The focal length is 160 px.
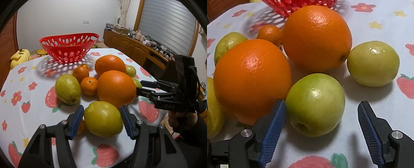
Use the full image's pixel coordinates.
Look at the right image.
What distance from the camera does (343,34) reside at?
0.153 m

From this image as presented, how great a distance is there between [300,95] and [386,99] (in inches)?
3.60

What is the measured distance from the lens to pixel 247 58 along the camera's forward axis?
0.124 meters

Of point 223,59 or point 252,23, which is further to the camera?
point 252,23

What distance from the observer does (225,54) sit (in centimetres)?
13.6

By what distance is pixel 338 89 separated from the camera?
0.127m

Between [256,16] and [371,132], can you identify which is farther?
[256,16]

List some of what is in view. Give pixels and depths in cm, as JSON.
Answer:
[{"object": "green apple", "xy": [315, 108], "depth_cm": 11.4}]

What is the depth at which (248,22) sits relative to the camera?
0.362m

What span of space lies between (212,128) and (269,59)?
96mm

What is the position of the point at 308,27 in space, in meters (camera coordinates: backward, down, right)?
(-0.148, -0.054, -0.002)

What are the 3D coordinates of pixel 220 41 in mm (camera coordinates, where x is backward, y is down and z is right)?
(-203, -57, -133)

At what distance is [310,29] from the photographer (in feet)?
0.483

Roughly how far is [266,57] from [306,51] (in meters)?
0.043

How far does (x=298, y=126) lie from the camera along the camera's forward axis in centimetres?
12.4

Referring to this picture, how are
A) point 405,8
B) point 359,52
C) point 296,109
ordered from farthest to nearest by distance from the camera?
point 405,8 > point 359,52 > point 296,109

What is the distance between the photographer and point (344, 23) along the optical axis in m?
0.158

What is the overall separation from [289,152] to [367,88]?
0.343 ft
